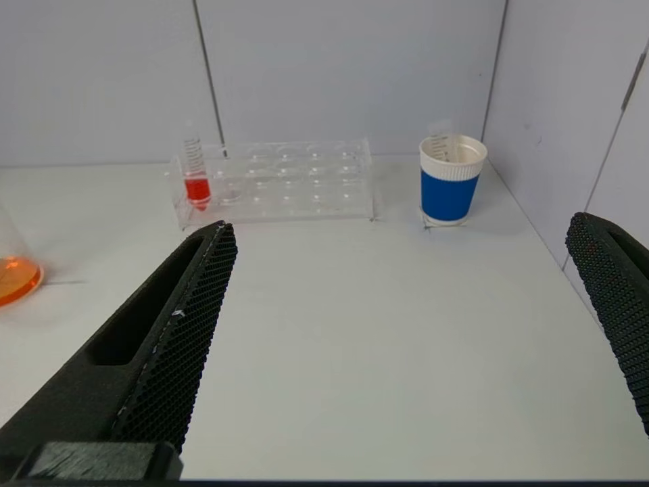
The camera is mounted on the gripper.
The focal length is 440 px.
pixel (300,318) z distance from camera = 42.4 cm
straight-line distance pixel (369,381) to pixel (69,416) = 31.6 cm
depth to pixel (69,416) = 7.1 cm
